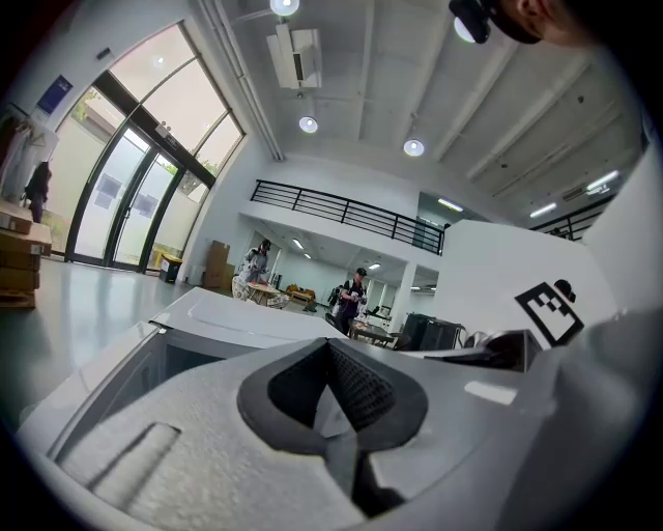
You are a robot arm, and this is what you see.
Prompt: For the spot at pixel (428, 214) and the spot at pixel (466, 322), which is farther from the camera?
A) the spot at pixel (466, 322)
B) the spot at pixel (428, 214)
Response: B

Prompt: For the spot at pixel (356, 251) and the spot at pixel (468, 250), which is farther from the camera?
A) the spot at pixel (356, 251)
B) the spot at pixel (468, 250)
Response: A

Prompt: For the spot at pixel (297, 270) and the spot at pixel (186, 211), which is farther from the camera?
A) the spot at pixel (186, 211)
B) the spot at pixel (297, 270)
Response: B

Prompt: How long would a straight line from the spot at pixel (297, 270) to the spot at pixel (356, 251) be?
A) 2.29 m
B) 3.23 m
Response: A

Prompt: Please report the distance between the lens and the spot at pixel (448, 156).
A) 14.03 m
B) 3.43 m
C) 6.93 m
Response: B

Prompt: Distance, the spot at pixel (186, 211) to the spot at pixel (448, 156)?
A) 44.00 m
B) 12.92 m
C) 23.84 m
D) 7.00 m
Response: D

